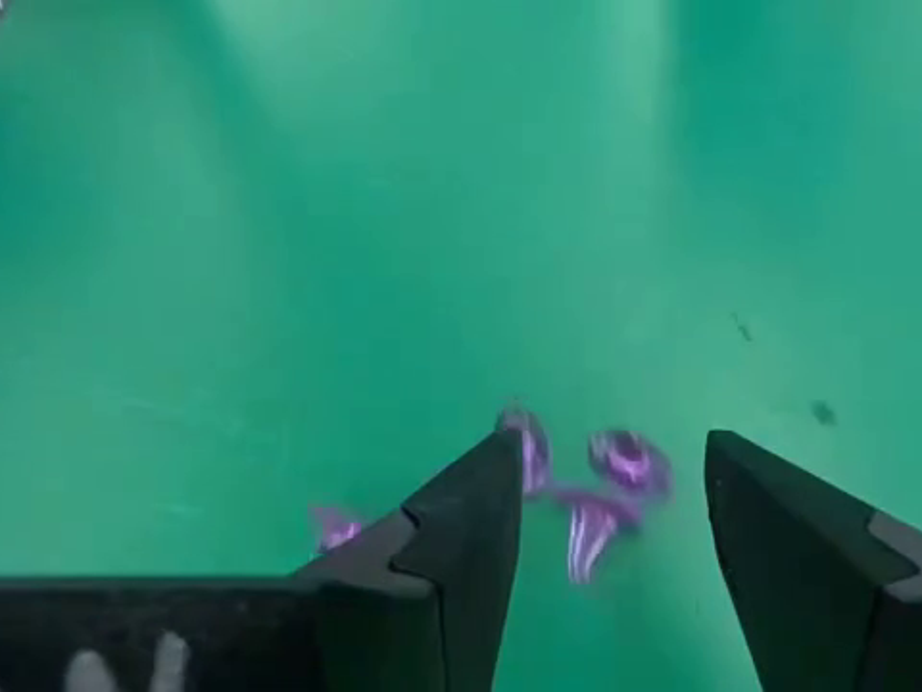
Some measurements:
Q1. What is the longest measurement of the purple hat-shaped trinket at (627, 460)? Answer in centimeters.
A1. At full length, the purple hat-shaped trinket at (627, 460) measures close to 2.5 cm.

Q2. Between the tiny purple cone-shaped trinket at (517, 416) and the purple hat-shaped trinket at (627, 460), how far is it? Answer in centimeters.
A2. The distance of the purple hat-shaped trinket at (627, 460) from the tiny purple cone-shaped trinket at (517, 416) is about 3.2 cm.

Q3. Set the gripper width for the purple hat-shaped trinket at (627, 460): how wide is it? Answer in centimeters.
A3. A gripper closing on the purple hat-shaped trinket at (627, 460) needs an opening of about 1.4 cm.

Q4. What's the range from the camera to the tiny purple cone-shaped trinket at (517, 416)? Answer in centimeters.
A4. The estimated depth of the tiny purple cone-shaped trinket at (517, 416) from the camera is 17.4 cm.

